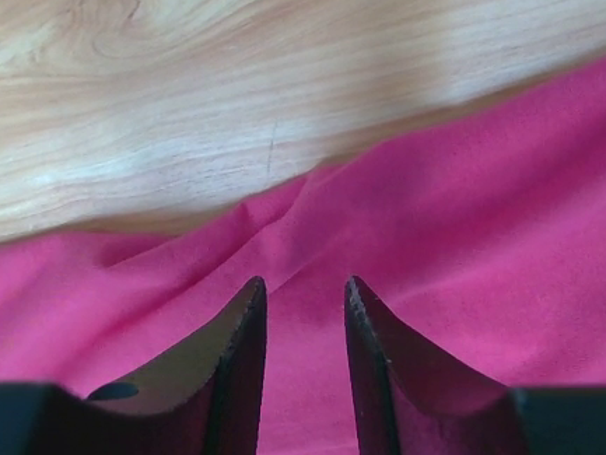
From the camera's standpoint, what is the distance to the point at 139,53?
0.161 m

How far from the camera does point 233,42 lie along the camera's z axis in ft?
0.507

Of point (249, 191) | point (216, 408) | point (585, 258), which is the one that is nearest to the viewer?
point (216, 408)

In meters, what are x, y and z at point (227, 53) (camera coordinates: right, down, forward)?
(-0.022, -0.050, 0.156)

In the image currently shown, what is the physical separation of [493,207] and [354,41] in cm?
6.0

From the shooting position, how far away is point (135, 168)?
0.577 ft

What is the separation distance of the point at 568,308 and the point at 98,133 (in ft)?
0.499

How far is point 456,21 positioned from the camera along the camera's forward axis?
142mm

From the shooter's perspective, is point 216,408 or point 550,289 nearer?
point 216,408

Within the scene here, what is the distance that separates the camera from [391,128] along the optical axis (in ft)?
0.514

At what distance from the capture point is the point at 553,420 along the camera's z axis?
3.3cm

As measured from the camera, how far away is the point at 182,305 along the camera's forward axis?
17.0 centimetres

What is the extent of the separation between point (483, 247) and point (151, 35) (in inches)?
4.45

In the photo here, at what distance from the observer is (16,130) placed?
0.178m

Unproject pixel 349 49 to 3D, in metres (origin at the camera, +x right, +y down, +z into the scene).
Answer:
(0.013, -0.050, 0.150)

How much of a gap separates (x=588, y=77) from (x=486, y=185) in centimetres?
3.7

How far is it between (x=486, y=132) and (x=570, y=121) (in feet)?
0.068

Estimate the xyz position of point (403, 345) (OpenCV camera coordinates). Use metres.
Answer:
(0.018, 0.021, 0.096)

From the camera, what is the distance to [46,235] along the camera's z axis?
192 millimetres

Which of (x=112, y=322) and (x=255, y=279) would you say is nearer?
(x=255, y=279)

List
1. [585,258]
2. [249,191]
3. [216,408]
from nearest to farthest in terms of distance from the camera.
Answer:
1. [216,408]
2. [585,258]
3. [249,191]

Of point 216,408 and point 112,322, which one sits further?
point 112,322

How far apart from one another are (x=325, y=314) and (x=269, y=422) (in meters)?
0.056
